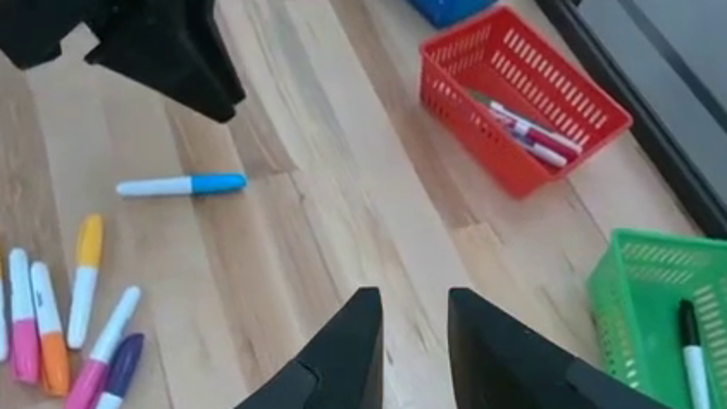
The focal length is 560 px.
Sharing only one half of the picture, left or right, which half would mostly show the blue-capped marker at pixel (126, 356)?
Options: right | left
left
If a curtain were drawn across the photo starting from the right edge, would the green basket at pixel (658, 268) be hidden before the centre is?
Options: yes | no
yes
